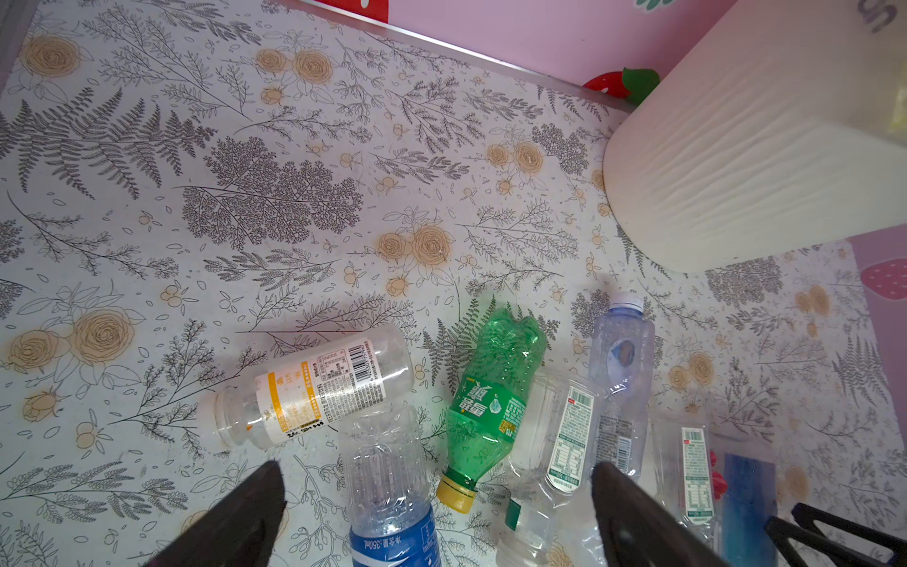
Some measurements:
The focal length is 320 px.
### In the real world, how wide is the green bottle?
A: 5.8 cm B: 10.4 cm
A

### Distance of the green bottle at x=486, y=408 relative to the cream-white ribbed plastic bin at x=757, y=158?
A: 29.8 cm B: 49.2 cm
A

